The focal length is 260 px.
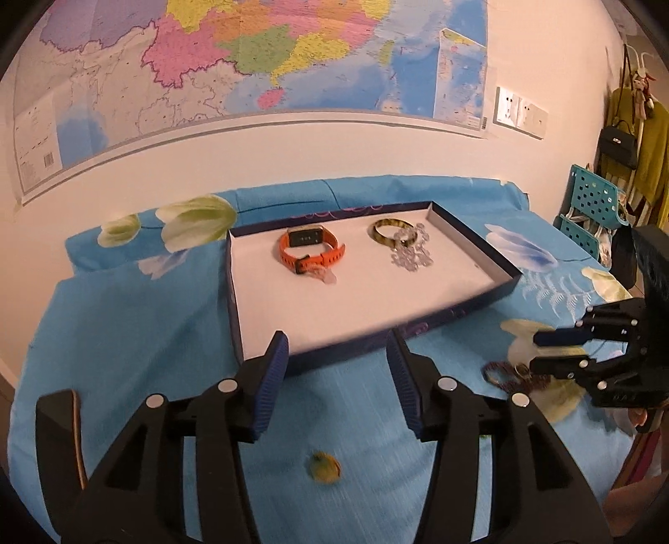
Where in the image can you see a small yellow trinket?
(324,467)

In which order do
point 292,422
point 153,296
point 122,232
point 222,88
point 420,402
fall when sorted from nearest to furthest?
1. point 420,402
2. point 292,422
3. point 153,296
4. point 222,88
5. point 122,232

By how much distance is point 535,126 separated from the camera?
44.3 centimetres

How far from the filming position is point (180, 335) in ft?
0.634

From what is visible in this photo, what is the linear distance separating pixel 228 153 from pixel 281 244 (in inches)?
6.53

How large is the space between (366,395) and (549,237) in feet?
1.589

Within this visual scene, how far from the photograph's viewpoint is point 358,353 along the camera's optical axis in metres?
0.188

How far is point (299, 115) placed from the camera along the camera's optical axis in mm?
315

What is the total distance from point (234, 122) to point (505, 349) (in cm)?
41.6

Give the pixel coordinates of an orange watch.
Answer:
(312, 251)

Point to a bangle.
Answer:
(395,234)

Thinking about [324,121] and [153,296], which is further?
[324,121]

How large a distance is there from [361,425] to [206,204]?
33.4 centimetres

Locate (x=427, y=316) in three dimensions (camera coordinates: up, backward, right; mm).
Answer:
(-37, -194, 73)

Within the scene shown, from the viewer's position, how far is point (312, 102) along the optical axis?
0.308 m

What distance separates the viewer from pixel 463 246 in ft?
1.053

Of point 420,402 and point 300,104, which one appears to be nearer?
point 420,402

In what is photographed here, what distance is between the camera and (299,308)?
23.1 cm

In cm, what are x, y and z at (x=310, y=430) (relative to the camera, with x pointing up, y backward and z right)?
(-10.6, -14.5, -1.7)

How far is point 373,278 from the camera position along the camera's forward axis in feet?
0.880
